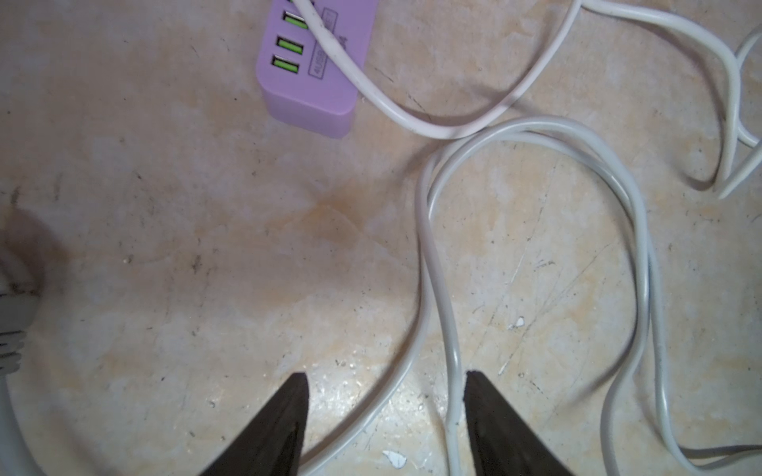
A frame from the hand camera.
The gripper tips — how far from the purple power strip?
1: 7.5 centimeters 2: 12.6 centimeters
-> 2
